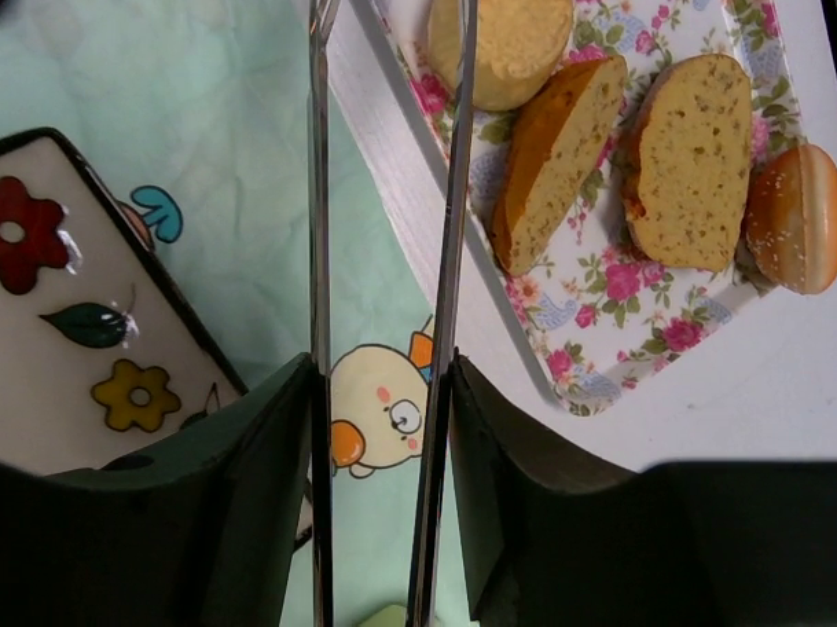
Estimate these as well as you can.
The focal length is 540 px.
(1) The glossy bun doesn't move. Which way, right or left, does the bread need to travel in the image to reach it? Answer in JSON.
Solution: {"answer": "right"}
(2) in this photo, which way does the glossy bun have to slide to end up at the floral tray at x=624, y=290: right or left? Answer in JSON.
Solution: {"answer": "left"}
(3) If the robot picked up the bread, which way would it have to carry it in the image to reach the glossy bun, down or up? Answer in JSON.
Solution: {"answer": "down"}
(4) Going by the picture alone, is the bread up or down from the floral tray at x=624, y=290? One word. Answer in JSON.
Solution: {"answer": "up"}
